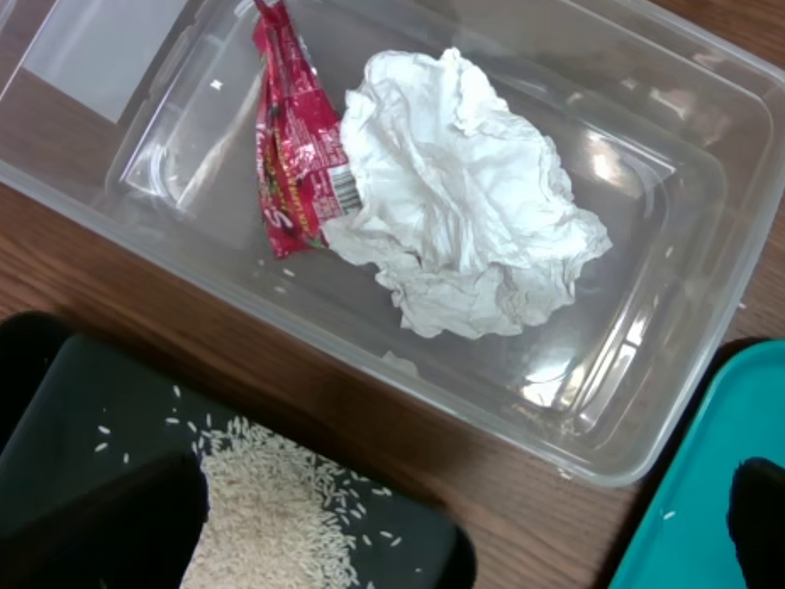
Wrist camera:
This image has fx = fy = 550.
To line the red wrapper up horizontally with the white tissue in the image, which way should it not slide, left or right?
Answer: Left.
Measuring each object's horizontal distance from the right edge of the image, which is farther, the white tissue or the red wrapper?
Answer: The red wrapper.
